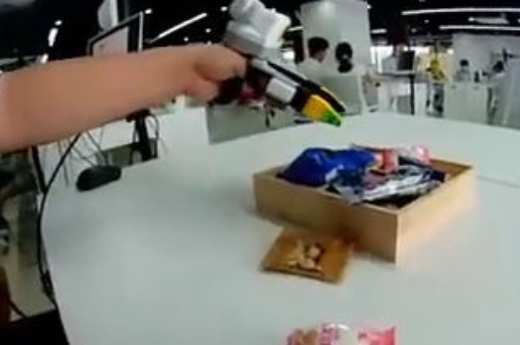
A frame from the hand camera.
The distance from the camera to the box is 30cm.
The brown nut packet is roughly 7cm across.
